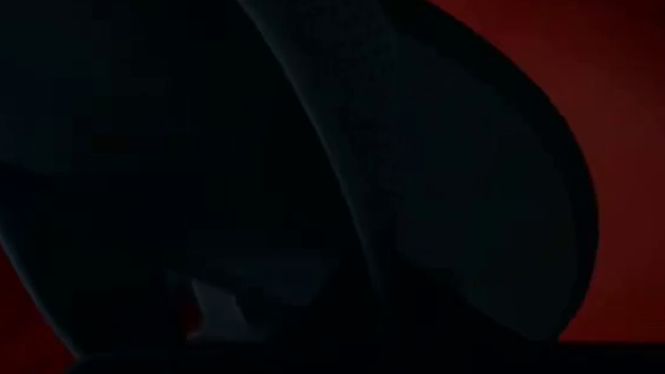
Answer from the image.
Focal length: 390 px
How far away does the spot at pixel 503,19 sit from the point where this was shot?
23.7 centimeters, roughly.
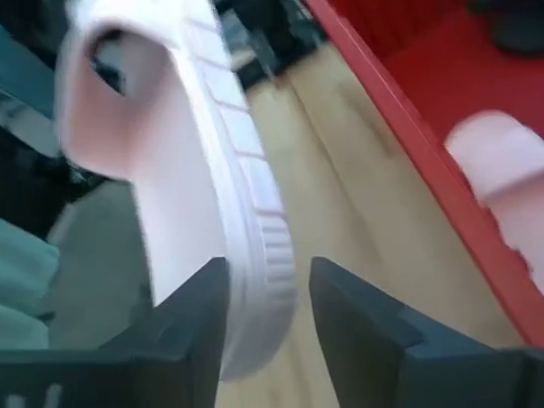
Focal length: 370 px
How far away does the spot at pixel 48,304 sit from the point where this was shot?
216.8 centimeters, roughly.
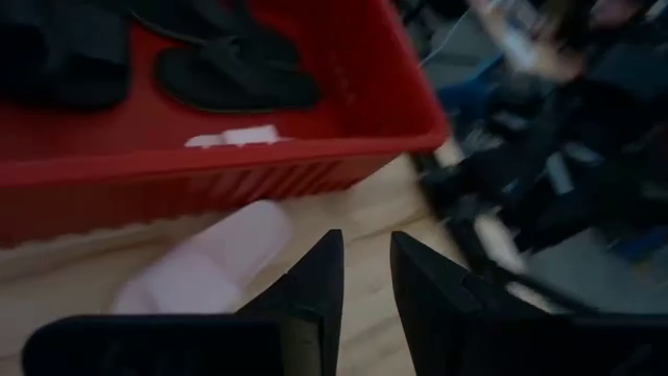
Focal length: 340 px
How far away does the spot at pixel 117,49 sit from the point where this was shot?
43.2 centimeters, roughly.
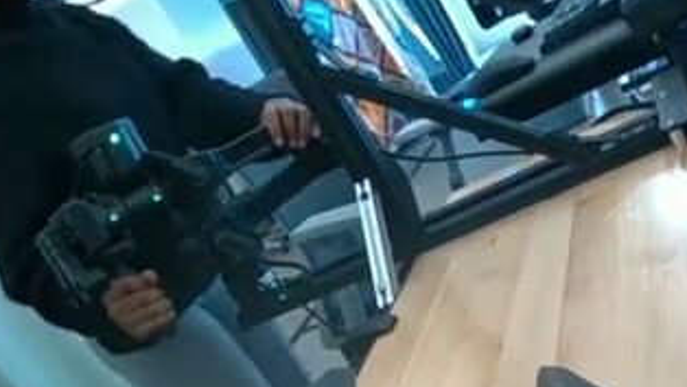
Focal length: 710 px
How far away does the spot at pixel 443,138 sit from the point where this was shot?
82.9 centimeters, roughly.
